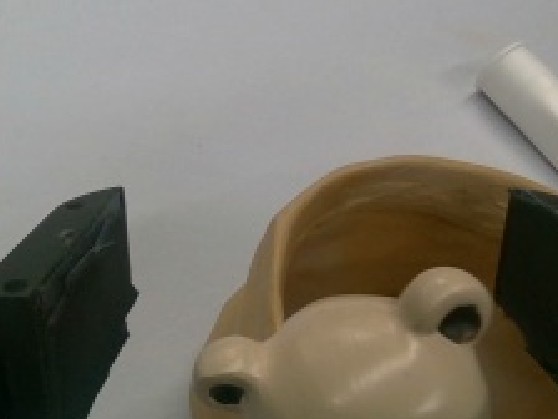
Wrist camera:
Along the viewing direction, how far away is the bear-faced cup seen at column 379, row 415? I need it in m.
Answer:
0.057 metres
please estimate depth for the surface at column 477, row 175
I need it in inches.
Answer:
4.4 inches
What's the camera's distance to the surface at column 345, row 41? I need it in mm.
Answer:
254 millimetres
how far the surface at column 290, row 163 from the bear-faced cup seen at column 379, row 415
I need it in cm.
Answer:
15.5 centimetres
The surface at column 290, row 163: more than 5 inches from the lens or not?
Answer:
yep
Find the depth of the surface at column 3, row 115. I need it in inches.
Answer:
7.7 inches
